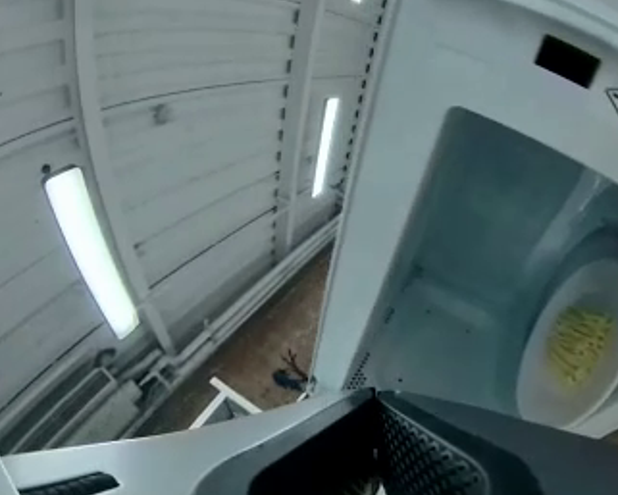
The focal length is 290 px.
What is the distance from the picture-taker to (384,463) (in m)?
0.10

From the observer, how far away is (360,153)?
134 mm

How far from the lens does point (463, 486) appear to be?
0.06m

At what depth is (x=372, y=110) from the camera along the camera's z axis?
119 mm

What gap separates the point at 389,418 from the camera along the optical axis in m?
0.09

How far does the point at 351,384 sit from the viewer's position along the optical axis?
0.926 feet
